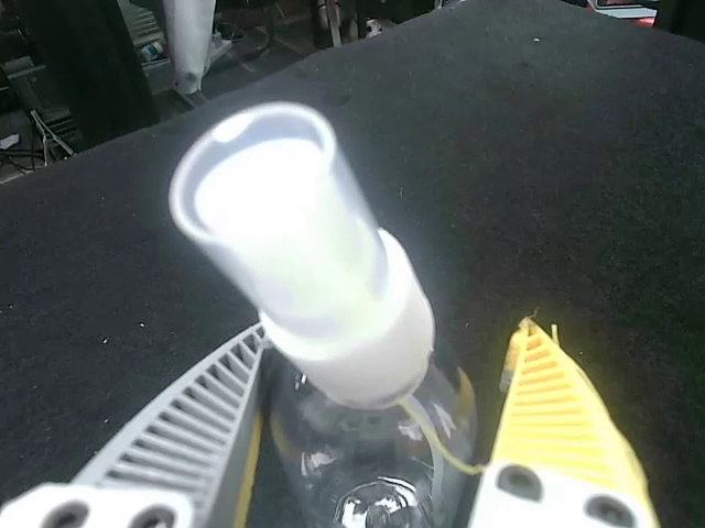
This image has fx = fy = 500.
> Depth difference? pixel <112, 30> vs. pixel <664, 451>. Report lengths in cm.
88.2 centimetres
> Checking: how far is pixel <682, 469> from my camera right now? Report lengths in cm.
16.9 centimetres
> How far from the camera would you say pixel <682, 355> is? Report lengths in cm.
20.1 centimetres
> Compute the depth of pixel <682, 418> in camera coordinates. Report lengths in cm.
18.1 centimetres
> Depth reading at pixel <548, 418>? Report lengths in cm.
9.3 centimetres
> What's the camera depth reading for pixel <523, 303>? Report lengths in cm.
23.0 centimetres
